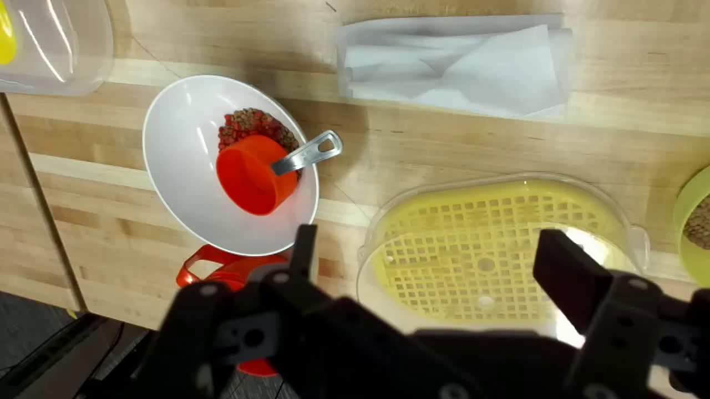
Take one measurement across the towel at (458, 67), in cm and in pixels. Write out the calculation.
True size ≈ 18.6 cm
Opposite edges: (338, 71), (568, 65)
Apparent size = √((568 − 338)² + (71 − 65)²) = 230 px
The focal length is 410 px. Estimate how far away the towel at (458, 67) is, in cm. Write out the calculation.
Depth = focal length × true size ÷ apparent size = 410 × 18.6 ÷ 230 = 33.2 cm
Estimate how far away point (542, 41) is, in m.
0.285
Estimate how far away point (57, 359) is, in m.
1.699
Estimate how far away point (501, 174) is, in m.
0.370
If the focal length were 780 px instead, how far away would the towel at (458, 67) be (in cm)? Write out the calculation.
Depth = focal length × true size ÷ apparent size = 780 × 18.6 ÷ 230 = 63.1 cm
